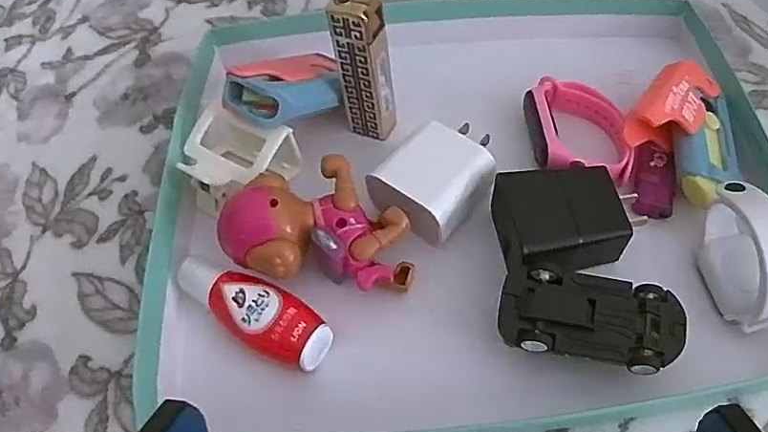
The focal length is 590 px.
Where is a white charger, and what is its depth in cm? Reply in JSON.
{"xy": [432, 182], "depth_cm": 24.5}
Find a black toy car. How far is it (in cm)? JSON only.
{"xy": [594, 315], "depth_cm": 21.6}
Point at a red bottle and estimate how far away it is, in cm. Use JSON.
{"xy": [265, 315], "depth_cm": 22.2}
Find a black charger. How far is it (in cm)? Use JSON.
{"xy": [561, 215], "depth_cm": 23.4}
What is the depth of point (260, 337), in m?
0.220
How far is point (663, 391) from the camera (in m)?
0.224
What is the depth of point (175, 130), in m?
0.265
